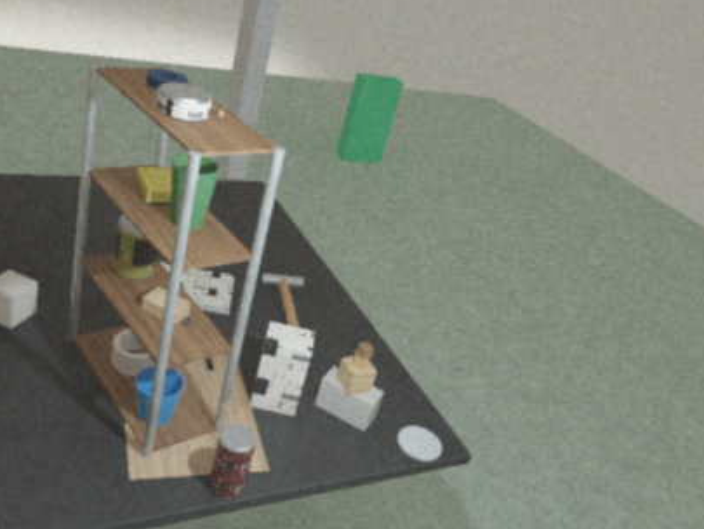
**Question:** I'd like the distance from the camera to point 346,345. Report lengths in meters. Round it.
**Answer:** roughly 1.8 m

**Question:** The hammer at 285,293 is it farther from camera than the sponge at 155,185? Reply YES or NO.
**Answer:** YES

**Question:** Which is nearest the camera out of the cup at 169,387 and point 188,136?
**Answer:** point 188,136

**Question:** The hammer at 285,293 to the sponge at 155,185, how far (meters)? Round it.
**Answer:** roughly 0.6 m

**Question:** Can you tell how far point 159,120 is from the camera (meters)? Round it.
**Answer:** roughly 1.1 m

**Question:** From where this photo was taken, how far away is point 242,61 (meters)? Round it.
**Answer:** roughly 2.4 m

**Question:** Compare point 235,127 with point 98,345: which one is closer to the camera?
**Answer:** point 235,127

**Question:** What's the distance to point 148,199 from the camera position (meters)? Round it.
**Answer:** roughly 1.3 m

